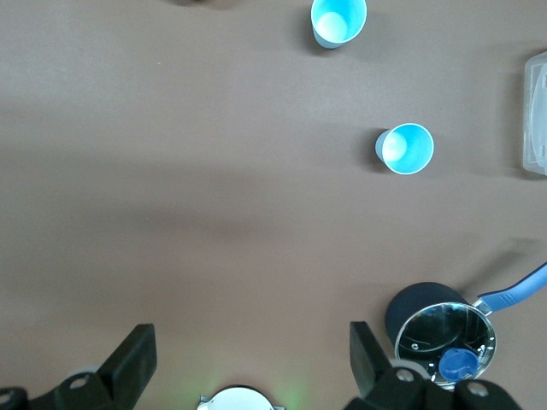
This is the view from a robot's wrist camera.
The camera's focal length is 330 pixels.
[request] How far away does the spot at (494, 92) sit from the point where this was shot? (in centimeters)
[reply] 54.1
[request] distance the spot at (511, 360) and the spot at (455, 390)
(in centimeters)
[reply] 73.4
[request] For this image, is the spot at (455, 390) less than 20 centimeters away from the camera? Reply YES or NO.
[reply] YES
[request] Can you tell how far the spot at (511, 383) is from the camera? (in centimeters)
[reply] 66.2
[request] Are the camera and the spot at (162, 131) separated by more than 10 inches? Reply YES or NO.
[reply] YES
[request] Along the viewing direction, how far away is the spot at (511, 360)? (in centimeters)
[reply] 65.0
